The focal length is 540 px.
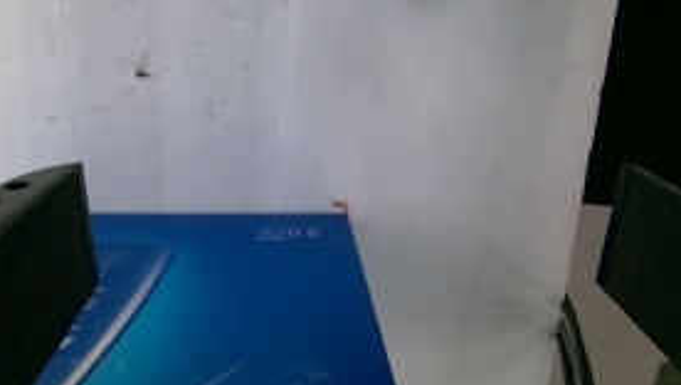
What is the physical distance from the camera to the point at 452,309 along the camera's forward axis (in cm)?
35.2

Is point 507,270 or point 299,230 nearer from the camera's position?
point 299,230

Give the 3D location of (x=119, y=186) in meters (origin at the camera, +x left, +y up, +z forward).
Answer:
(0.128, 0.004, 0.301)

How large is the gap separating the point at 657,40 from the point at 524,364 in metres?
0.231

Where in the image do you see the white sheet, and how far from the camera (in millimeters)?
(267, 40), 284 millimeters

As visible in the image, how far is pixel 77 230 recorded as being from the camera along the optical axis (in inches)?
3.57

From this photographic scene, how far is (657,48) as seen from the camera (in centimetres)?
36.4

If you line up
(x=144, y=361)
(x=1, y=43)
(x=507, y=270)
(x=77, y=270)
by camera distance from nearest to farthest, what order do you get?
(x=77, y=270) → (x=144, y=361) → (x=1, y=43) → (x=507, y=270)

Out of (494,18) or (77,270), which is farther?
(494,18)

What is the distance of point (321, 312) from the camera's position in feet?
0.713

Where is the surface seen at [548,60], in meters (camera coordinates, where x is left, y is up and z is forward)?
(-0.115, 0.074, 0.305)

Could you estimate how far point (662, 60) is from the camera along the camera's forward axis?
1.206 ft

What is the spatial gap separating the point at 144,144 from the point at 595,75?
0.258 m

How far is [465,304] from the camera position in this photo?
352mm

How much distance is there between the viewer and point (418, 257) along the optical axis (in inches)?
13.28

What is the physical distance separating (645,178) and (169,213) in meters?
0.265

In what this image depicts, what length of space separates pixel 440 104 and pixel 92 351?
8.51 inches

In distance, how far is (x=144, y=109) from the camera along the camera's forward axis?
0.947 ft
